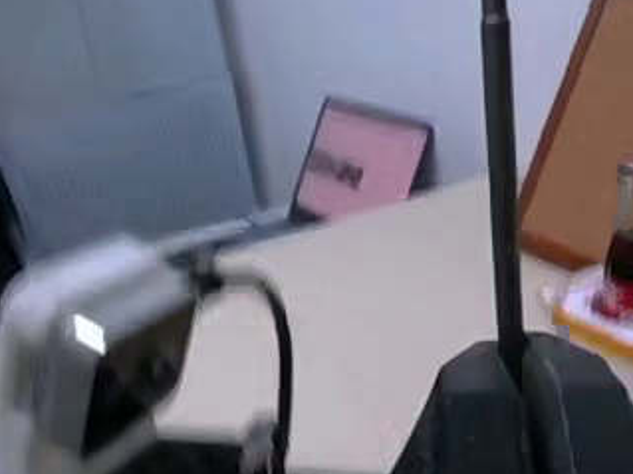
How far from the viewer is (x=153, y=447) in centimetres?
25.0

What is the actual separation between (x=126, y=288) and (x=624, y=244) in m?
0.305

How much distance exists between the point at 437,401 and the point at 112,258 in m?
0.170

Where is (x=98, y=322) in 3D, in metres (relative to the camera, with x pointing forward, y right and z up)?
(0.208, -0.055, -0.022)

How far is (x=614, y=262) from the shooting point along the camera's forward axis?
0.432 meters

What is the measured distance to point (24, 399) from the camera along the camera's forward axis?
0.699 ft

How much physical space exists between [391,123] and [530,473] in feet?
3.741

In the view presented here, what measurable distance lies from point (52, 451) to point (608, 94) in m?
0.644

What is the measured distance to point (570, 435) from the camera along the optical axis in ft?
0.222

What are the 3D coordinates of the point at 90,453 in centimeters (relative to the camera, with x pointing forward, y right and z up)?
(22.2, -6.2, -6.0)

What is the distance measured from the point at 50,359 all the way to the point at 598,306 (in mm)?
330

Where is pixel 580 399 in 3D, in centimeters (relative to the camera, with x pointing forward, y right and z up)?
(7.2, 2.6, -1.6)

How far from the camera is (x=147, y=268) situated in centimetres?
23.3

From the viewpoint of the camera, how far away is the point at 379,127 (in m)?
1.209

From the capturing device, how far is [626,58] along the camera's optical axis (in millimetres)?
714

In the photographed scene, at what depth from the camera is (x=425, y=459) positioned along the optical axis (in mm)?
70

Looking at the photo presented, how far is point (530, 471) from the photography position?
66 millimetres
